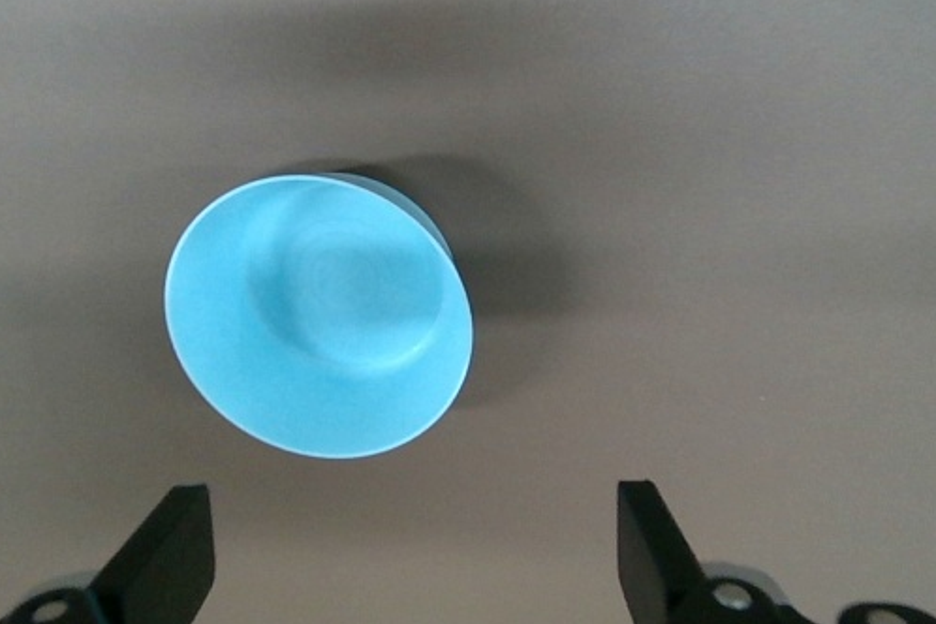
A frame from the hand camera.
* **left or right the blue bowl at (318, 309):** left
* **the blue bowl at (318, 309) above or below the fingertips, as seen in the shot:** above
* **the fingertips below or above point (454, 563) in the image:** above
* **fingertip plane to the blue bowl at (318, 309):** 162 mm
